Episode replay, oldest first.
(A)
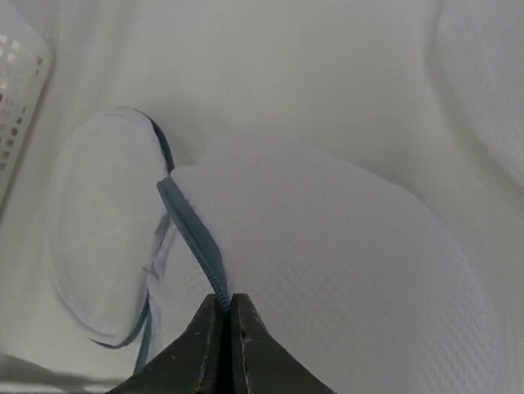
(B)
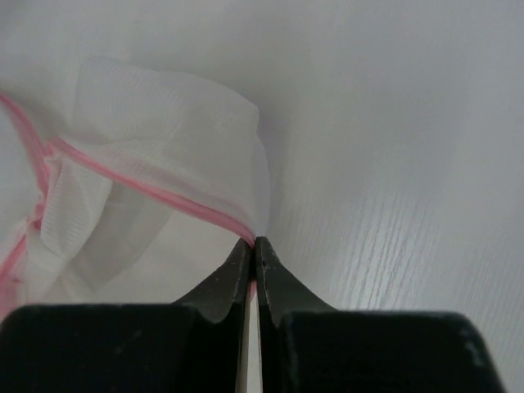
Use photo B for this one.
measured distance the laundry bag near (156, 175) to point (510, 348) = 23.6 cm
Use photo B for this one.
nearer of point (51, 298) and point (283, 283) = Point (283, 283)
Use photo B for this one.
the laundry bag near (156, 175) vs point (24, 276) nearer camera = The laundry bag near (156, 175)
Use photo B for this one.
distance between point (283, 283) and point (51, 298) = 19.7 cm
